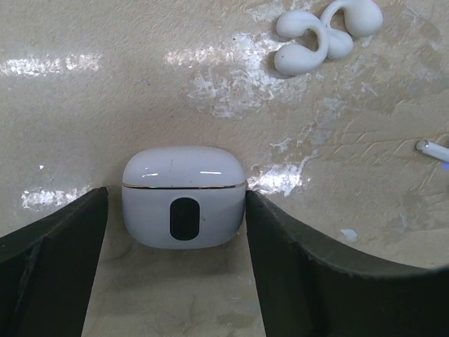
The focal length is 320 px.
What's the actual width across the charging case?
2.0 inches
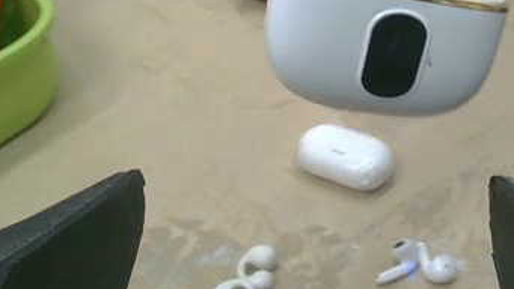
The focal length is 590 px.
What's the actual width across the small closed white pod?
1.5 inches
